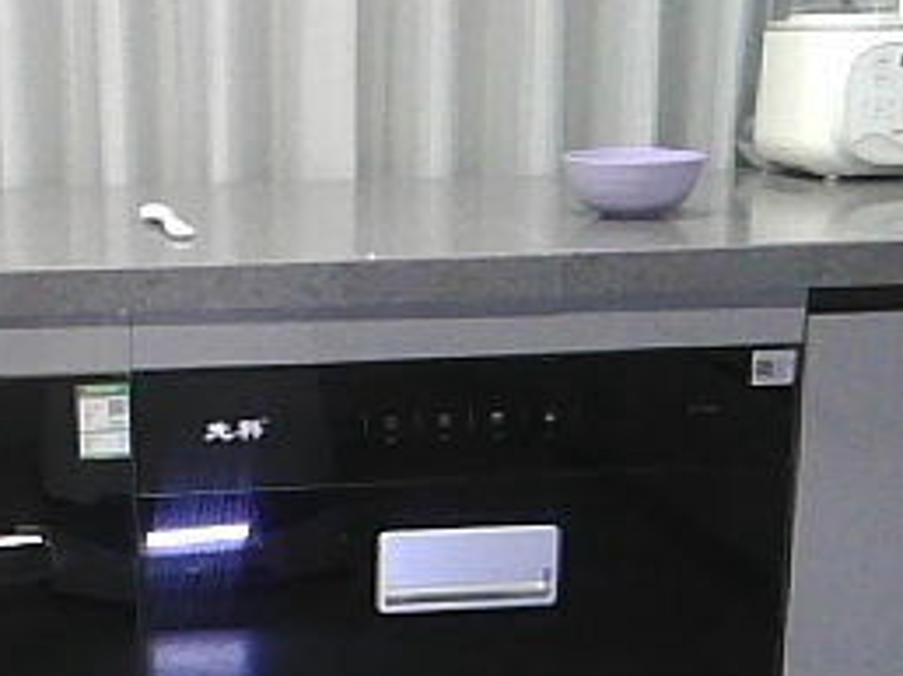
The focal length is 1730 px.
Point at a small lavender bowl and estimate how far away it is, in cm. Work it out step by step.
Position in the image: (621, 180)
Edge pixels: (572, 182), (694, 182)
Apparent size = 694 - 572 = 122 px
Physical size ≈ 11.1 cm
Distance = focal length · physical size / apparent size = 1730 · 11.1 / 122 = 157.4 cm
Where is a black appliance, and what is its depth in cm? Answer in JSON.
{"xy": [474, 583], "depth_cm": 152.8}
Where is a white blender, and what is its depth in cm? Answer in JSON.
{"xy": [862, 75], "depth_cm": 186.9}
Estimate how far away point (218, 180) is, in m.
2.028
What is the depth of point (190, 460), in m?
1.462
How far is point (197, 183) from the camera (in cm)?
199.3
